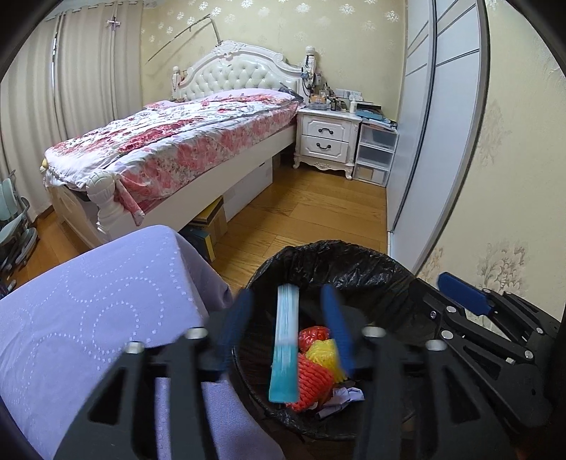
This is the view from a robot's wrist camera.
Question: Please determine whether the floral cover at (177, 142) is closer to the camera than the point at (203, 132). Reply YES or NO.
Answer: YES

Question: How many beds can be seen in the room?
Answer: There is one bed in the room.

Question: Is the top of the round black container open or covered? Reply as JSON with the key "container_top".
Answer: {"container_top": "open"}

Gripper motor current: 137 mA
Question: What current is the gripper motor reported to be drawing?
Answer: 137 mA

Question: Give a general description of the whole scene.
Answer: This is a bedroom with a wooden floor, a bed with a white tufted headboard and a red and white floral cover, and a white nightstand near the far wall. In the foreground, a surface with a light purple covering stands beside a black-lined container holding red and yellow items. Dark gripper parts are visible along the bottom and right of the view.

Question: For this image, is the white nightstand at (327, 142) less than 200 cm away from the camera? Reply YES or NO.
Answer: YES

